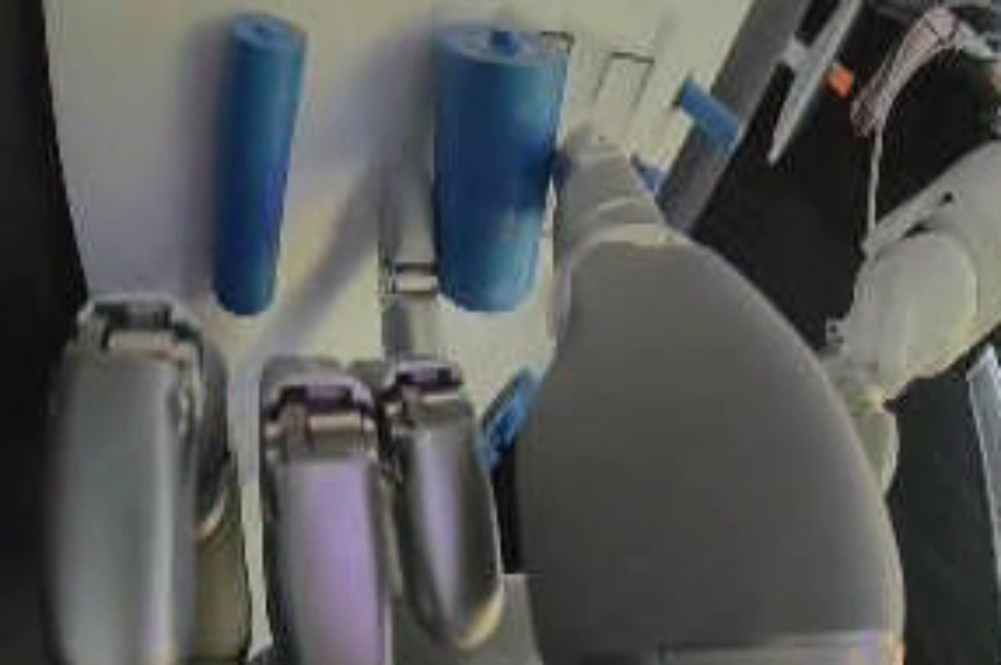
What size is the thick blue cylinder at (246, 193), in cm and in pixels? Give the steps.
True span ≈ 4.8 cm
Edges: (231, 309), (269, 17)
Span in the image = √((269 − 231)² + (309 − 17)²) = 294 px
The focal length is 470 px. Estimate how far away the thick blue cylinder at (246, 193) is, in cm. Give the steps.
Distance from the camera = focal length × true span ÷ span in the image = 470 × 4.8 ÷ 294 = 7.7 cm
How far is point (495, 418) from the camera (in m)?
0.344
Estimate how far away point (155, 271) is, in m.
0.085
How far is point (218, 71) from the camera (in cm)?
7.6
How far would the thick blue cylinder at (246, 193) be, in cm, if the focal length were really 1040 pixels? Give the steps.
Distance from the camera = focal length × true span ÷ span in the image = 1040 × 4.8 ÷ 294 = 17.0 cm
